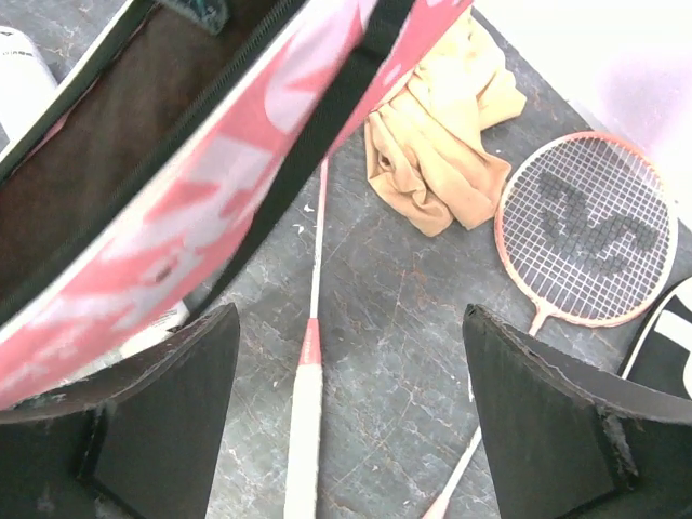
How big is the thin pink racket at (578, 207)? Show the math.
Actual span ≈ 22.2 cm
Edge pixels: (553, 141), (622, 323)
Apparent span = √((622 - 553)² + (323 - 141)²) = 195 px
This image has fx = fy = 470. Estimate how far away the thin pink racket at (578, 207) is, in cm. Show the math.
Distance = focal length × actual span / apparent span = 470 × 22.2 / 195 = 53.5 cm
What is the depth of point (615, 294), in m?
0.49
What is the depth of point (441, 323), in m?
0.47
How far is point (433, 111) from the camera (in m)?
0.50
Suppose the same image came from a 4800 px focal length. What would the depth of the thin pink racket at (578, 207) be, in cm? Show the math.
Distance = focal length × actual span / apparent span = 4800 × 22.2 / 195 = 546.5 cm
